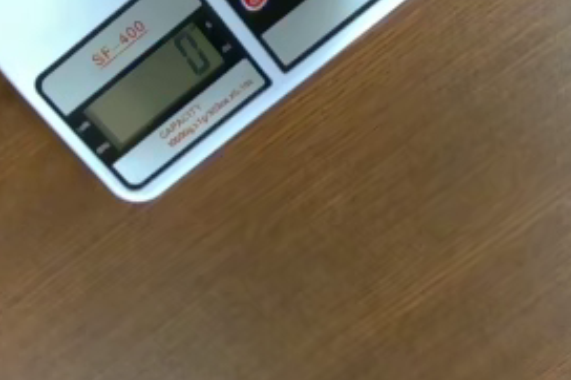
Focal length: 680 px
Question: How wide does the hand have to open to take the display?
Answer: 1.9 centimeters

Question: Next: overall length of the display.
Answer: 5.2 centimeters

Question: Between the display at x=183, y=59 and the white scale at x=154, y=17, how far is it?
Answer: 1.8 centimeters

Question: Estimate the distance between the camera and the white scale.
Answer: 24.4 centimeters

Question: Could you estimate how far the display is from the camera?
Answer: 25.0 centimeters

